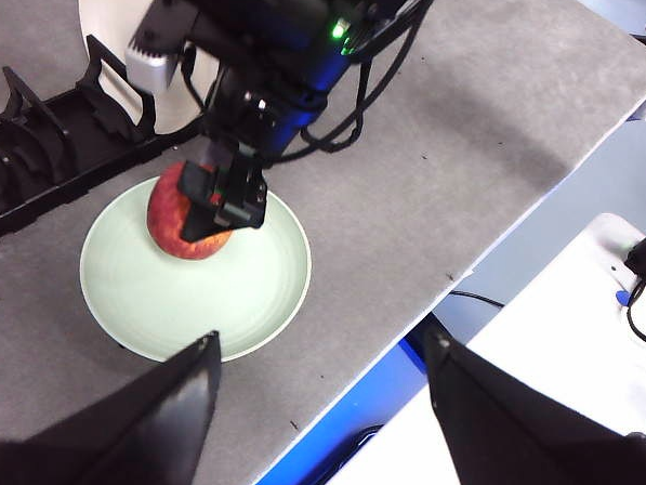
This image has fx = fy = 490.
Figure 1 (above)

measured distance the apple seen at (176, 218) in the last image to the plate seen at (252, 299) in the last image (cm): 10
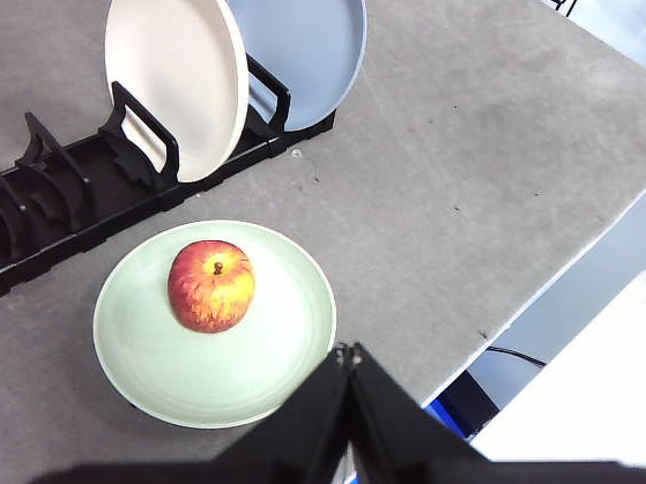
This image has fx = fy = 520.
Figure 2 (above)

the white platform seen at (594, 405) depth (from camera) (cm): 48
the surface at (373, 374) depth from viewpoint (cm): 11
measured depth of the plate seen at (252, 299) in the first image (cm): 45
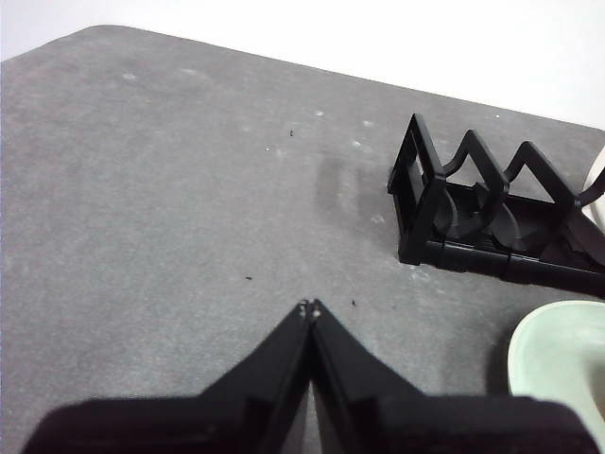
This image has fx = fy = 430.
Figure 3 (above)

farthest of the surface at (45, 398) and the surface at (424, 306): surface at (424, 306)
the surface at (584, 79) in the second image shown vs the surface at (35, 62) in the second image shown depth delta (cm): 14
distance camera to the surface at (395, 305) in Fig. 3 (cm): 29
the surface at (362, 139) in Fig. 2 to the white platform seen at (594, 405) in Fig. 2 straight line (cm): 39
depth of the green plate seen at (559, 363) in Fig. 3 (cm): 27
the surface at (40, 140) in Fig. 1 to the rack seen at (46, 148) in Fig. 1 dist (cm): 1
